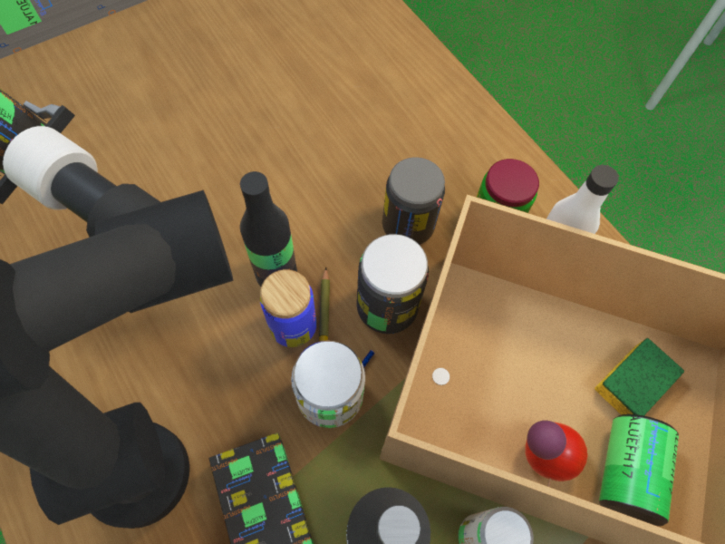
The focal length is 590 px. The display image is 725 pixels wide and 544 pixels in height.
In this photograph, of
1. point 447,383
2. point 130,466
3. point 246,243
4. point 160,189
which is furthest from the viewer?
point 160,189

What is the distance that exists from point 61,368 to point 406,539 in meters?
0.56

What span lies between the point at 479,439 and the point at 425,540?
25.0 centimetres

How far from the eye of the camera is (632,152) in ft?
5.88

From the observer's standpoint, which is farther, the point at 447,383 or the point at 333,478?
the point at 447,383

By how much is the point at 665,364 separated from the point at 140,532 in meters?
0.68

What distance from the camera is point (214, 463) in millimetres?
699

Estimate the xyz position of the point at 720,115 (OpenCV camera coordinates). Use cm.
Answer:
(113.0, -49.3, 186.4)

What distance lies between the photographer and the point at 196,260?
0.53m

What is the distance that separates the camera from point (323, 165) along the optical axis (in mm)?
927

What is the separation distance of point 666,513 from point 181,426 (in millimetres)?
581

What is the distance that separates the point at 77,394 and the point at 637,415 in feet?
2.00

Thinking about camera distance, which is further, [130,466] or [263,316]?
[263,316]

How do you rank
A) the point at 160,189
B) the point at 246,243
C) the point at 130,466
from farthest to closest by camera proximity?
the point at 160,189 > the point at 246,243 > the point at 130,466

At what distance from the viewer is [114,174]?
0.91 meters

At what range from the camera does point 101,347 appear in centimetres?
79.4

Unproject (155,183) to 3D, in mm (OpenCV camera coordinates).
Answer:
(-317, -135, 905)

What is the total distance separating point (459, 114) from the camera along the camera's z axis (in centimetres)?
97.7

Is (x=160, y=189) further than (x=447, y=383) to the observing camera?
Yes

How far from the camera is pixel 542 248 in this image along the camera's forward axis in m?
0.74

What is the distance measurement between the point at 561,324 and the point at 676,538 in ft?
1.05

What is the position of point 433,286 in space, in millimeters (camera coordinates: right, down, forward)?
(102, 20, 845)

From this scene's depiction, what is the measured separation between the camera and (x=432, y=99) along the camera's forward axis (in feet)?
3.25
